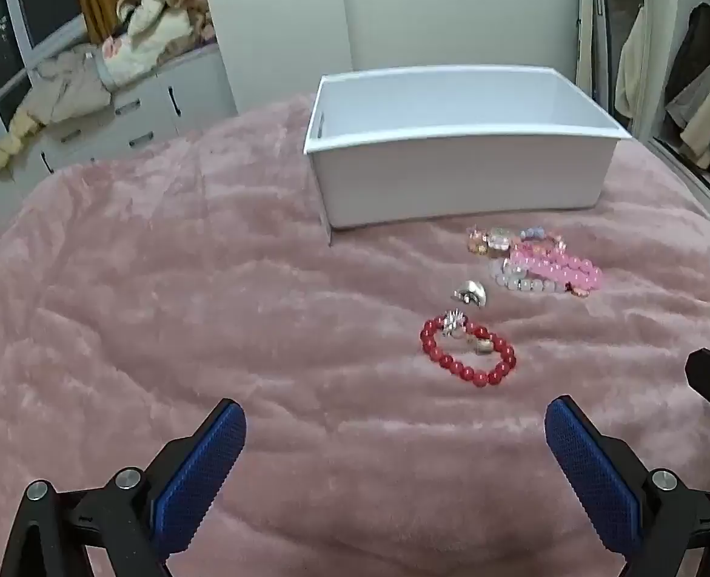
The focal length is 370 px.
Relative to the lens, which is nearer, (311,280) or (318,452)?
(318,452)

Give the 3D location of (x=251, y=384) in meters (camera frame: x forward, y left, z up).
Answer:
(0.270, 0.079, -0.072)

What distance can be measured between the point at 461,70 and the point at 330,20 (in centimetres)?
75.7

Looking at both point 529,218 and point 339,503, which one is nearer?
point 339,503

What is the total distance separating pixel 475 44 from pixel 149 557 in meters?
1.432

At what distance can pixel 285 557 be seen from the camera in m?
0.183

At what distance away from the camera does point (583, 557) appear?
0.146 metres

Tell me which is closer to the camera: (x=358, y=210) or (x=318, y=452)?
(x=318, y=452)

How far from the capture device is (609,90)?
1.505 m

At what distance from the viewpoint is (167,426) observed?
0.828ft

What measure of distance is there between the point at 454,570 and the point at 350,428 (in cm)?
11.6

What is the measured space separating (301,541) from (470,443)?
124mm

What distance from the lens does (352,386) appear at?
257mm

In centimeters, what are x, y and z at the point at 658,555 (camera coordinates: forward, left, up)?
(3.5, -5.1, -4.7)

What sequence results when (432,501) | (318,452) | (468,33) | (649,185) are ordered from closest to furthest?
(432,501)
(318,452)
(649,185)
(468,33)

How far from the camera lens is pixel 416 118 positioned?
1.365 ft

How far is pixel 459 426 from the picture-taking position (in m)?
0.221

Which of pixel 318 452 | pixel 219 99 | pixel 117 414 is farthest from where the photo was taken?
pixel 219 99

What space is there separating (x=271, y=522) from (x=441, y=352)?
167 mm

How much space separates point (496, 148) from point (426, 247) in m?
0.109

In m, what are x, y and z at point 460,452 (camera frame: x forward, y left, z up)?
(0.210, -0.064, -0.102)

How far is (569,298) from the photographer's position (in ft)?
0.879

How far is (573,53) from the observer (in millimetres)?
1043
